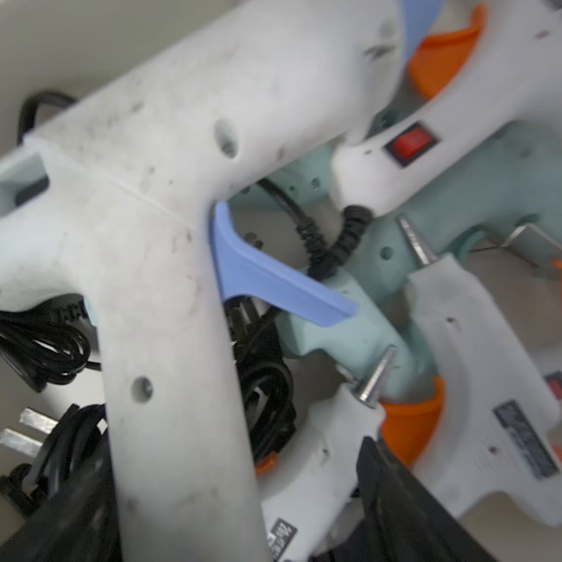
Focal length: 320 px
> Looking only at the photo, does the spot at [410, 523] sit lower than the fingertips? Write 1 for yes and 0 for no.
1.
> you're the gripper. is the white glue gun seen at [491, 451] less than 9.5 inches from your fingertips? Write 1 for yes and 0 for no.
1
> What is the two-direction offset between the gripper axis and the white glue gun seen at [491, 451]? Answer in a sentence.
Aligning the claw with the white glue gun seen at [491, 451] in the gripper's own frame takes 3.7 inches to the right and 0.8 inches down.
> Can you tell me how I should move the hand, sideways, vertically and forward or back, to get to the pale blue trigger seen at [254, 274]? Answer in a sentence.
In the end effector's own frame, reaching the pale blue trigger seen at [254, 274] takes a move of 0.1 inches to the right, 1.9 inches up and 0.8 inches forward.
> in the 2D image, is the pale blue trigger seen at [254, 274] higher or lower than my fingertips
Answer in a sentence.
The pale blue trigger seen at [254, 274] is higher in the 2D image.
